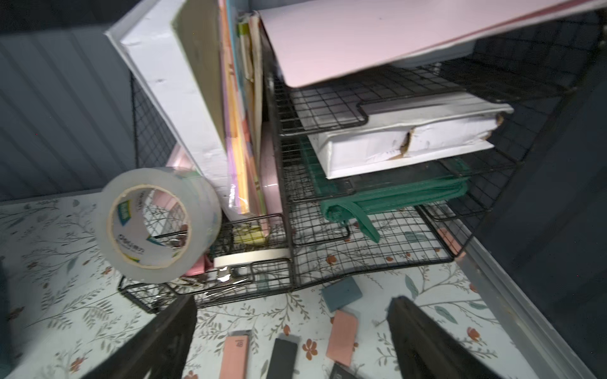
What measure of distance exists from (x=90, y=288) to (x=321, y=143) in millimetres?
375

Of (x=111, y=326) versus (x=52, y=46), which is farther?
(x=52, y=46)

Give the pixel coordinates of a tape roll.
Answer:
(158, 222)

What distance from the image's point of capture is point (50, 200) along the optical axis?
454 mm

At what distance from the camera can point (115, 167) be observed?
48.1 cm

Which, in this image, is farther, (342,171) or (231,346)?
(231,346)

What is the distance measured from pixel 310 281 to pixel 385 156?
176 mm

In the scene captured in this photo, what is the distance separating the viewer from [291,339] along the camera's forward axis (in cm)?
23.6

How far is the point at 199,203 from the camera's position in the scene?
207mm

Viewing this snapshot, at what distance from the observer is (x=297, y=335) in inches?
9.39

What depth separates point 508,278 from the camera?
29.2cm

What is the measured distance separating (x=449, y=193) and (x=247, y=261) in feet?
0.757

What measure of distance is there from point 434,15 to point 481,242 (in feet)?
1.119

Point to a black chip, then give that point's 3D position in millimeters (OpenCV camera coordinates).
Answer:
(282, 358), at (-12, 165, 218)

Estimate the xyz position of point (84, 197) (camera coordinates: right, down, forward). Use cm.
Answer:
(-44.7, 2.4, 45.1)

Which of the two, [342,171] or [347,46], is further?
[342,171]

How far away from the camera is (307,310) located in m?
0.256

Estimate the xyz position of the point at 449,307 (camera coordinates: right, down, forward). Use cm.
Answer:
(18.0, 13.2, 24.6)

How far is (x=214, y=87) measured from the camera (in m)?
0.210
